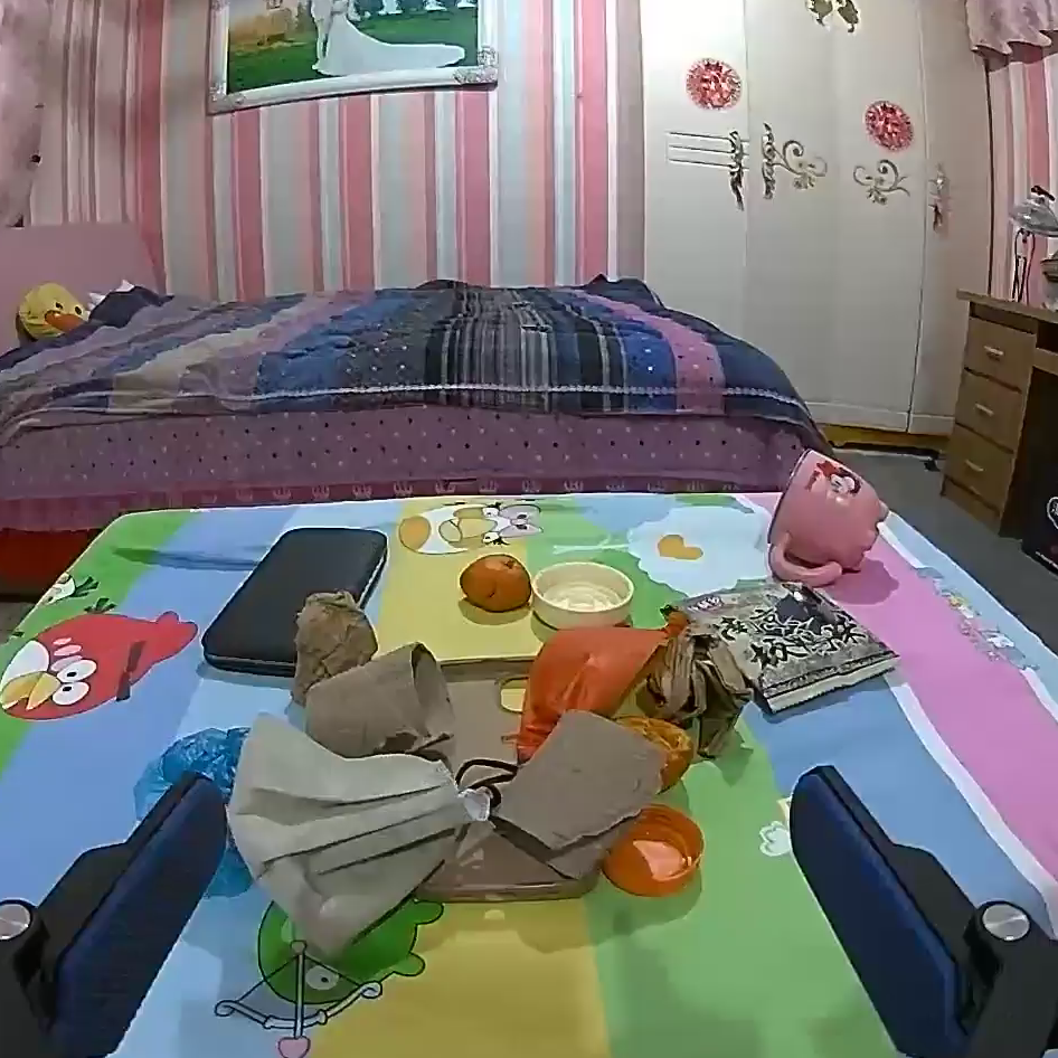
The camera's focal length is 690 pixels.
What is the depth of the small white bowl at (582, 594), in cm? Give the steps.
Physical size ≈ 6.2 cm
Edge pixels: (532, 596), (633, 596)
Apparent size = 633 − 532 = 101 px
Depth = focal length × physical size / apparent size = 690 × 6.2 / 101 = 42.4 cm
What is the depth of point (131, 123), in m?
2.44
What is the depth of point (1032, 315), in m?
1.48
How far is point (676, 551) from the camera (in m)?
0.49
